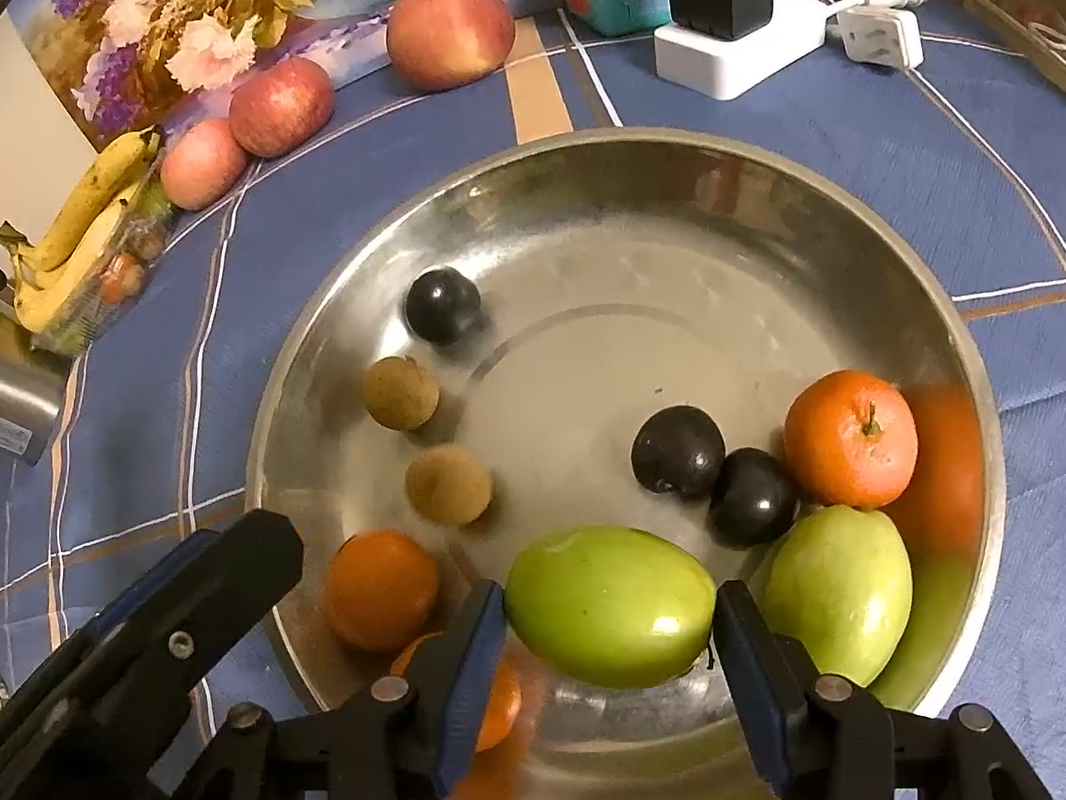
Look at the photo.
Prompt: If the stemmed mandarin at x=850, y=438 should be pushed toward the smooth green oval fruit at x=612, y=619, do the fingers go on its right or left side in the camera image?
Response: right

Prompt: A point further along the ray from the smooth green oval fruit at x=612, y=619 past the stemmed mandarin at x=850, y=438 lies on which side of the stemmed mandarin at x=850, y=438, right or left?
Response: right

Prompt: If the gripper ignored the item closer to the image's top edge, which of the stemmed mandarin at x=850, y=438 or the smooth green oval fruit at x=612, y=619 would it pick?
Response: the smooth green oval fruit

